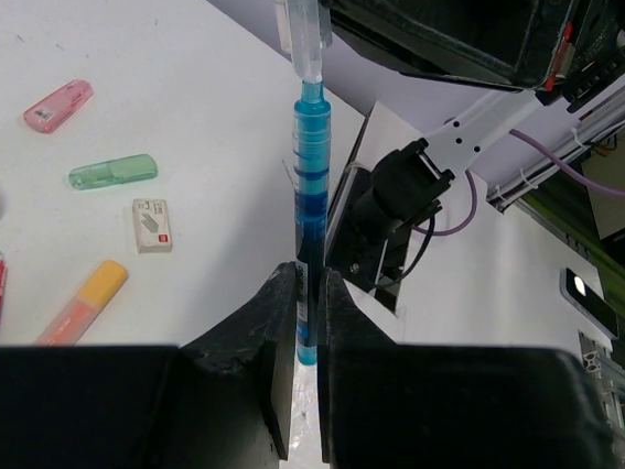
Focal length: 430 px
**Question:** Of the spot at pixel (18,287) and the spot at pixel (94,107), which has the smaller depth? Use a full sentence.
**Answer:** Looking at the spot at pixel (18,287) and the spot at pixel (94,107), what sits nearer the lens is the spot at pixel (18,287).

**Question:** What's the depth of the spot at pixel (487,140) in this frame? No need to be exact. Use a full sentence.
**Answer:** In this image, the depth of the spot at pixel (487,140) is roughly 46 centimetres.

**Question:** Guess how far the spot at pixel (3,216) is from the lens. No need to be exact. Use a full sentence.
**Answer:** The z-distance from the camera to the spot at pixel (3,216) is 38 centimetres.

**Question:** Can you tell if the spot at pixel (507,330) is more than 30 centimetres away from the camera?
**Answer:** yes

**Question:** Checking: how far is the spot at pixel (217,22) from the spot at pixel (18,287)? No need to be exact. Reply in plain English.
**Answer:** Straight-line distance, the spot at pixel (217,22) to the spot at pixel (18,287): 49 centimetres.

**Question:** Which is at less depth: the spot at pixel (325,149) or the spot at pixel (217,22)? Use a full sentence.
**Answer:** The nearer to the camera, of the spot at pixel (325,149) and the spot at pixel (217,22), is the spot at pixel (325,149).

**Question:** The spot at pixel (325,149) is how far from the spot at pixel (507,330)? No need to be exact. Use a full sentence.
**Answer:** As the crow flies, the spot at pixel (507,330) to the spot at pixel (325,149) is 64 centimetres.

